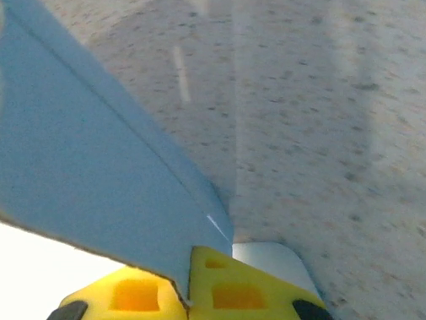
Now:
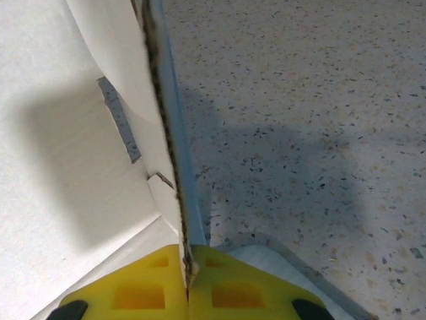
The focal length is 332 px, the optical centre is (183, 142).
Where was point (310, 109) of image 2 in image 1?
[103, 54]
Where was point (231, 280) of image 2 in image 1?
on the gripper
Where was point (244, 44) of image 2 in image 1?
out of view
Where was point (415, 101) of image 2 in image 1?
[181, 32]
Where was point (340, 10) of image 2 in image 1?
out of view
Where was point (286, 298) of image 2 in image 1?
on the gripper
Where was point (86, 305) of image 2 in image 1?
on the gripper
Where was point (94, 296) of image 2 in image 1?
on the gripper
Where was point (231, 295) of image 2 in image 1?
on the gripper
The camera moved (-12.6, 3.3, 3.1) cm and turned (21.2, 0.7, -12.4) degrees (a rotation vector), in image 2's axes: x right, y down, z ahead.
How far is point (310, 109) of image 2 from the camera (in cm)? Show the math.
In image 1: (103, 54)
Lens distortion: small
Without the rotation = (103, 54) rotated by (-21.2, -0.7, 12.4) degrees = (109, 163)
Shift in x = 109 − 310 = -201 px
Pixels from centre = 109 − 183 = -74 px
Depth = (focal length × move right − pixels from centre × move ahead) / shift = (332 × (-12.6) − (-74) × 3.1) / (-201) = (-4183.2 − (-229.4)) / (-201) = -3953.8 / (-201) = 19.7 cm
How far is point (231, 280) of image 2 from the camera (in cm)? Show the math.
In image 1: it moves with the camera, so can't triangulate
Depth ≈ 7.1 cm
